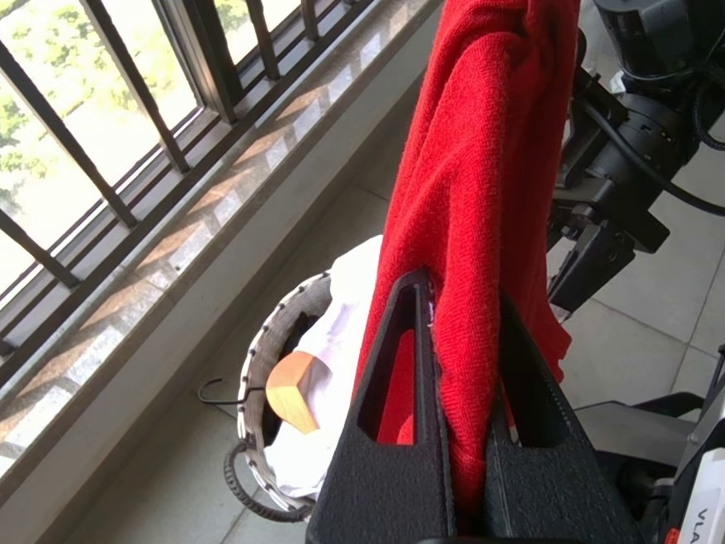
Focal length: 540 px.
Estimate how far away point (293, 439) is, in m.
0.740
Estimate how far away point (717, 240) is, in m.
1.236
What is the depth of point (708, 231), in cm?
124.7
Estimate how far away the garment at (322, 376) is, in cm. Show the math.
True size ≈ 38.0 cm
Edge pixels: (286, 494), (365, 241)
Apparent size = √((365 − 286)² + (494 − 241)²) = 265 px
Distance from the camera = focal length × true size / apparent size = 540 × 38.0 / 265 = 77.4 cm
